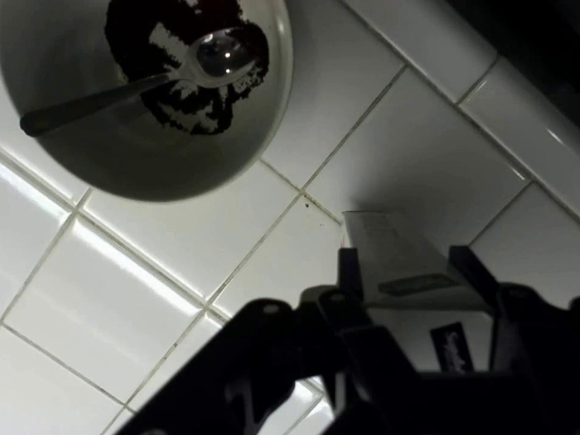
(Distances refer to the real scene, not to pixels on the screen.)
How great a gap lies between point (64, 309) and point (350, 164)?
0.24m

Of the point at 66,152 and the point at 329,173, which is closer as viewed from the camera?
the point at 66,152

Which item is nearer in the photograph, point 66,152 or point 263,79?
point 66,152

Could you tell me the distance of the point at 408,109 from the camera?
27.3 centimetres

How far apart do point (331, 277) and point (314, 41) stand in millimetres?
154

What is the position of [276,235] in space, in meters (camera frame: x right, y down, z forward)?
(-0.009, 0.012, 0.305)

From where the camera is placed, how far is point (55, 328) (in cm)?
34.8

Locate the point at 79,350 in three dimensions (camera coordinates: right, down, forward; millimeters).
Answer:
(-160, 102, 351)

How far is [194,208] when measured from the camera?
30.7 cm

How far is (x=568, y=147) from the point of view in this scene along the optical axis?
0.27m

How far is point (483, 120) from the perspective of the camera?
0.882 feet

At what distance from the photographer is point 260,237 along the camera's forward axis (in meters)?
0.31

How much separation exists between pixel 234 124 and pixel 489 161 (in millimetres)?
163

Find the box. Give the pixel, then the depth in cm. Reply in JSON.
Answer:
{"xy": [377, 239], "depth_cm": 20.6}

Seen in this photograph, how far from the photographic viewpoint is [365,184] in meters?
0.29

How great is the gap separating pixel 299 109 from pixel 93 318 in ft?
0.71

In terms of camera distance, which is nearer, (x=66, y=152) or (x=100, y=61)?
(x=66, y=152)

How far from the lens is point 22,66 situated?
23.8cm
